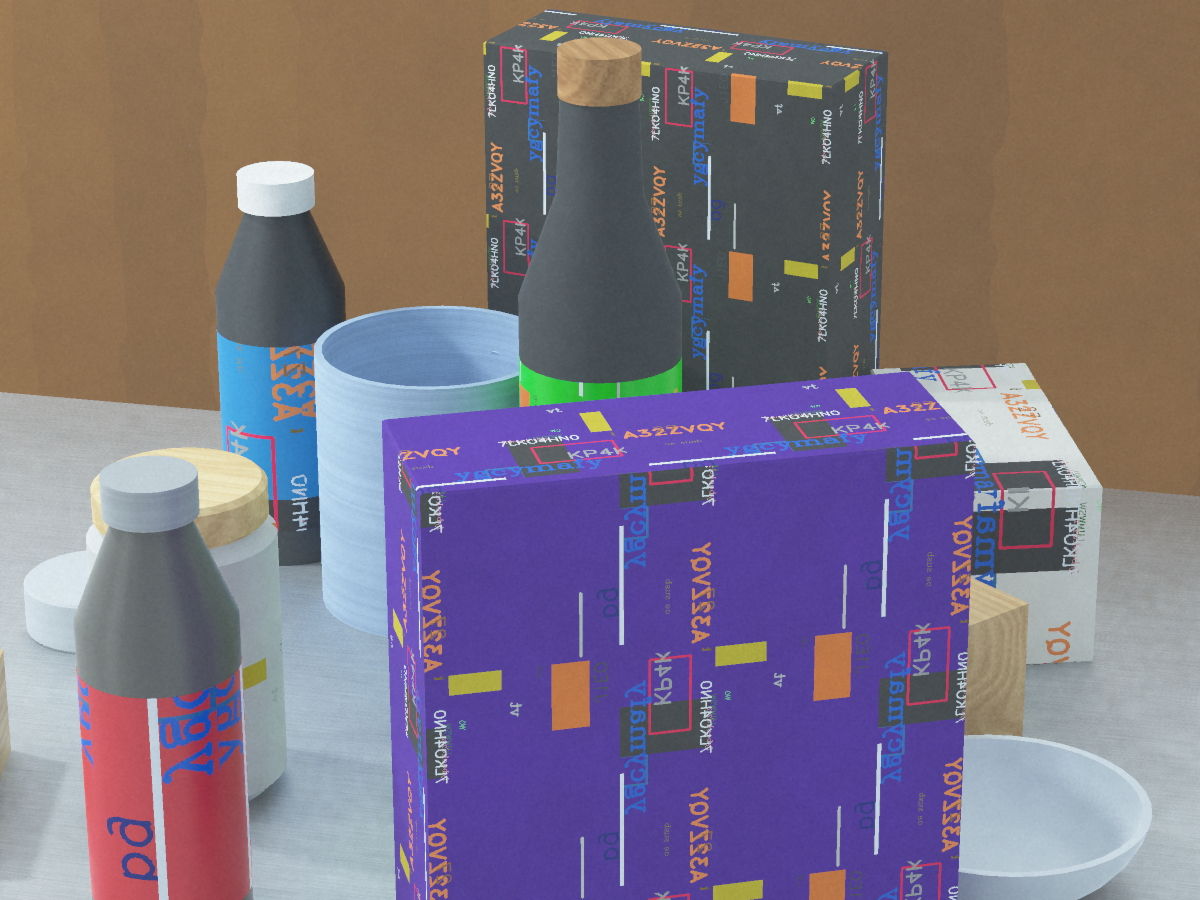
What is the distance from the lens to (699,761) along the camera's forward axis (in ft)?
3.245

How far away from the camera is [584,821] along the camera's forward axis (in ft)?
3.239

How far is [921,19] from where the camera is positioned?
5.361ft

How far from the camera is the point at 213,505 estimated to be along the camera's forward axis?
3.718 feet

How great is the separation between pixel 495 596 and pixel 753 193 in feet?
1.306

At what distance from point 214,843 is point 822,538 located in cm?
23.1

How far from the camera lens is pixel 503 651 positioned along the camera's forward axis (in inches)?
37.83

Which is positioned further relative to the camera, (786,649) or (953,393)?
(953,393)

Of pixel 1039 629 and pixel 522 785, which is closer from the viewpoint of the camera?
pixel 522 785

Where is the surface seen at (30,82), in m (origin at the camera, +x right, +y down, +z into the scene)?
(-0.292, -0.189, 1.757)

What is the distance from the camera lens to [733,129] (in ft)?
4.300

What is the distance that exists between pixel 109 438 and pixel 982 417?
15.82 inches

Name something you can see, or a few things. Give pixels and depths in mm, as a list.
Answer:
- bowl (1044,820): 1152 mm

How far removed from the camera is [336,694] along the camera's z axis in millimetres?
1259

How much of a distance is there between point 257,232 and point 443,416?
35.5cm

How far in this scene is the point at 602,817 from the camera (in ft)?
3.242

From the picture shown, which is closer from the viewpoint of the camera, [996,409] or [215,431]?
[996,409]

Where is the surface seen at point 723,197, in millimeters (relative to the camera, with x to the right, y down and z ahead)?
(48, -98, 1323)
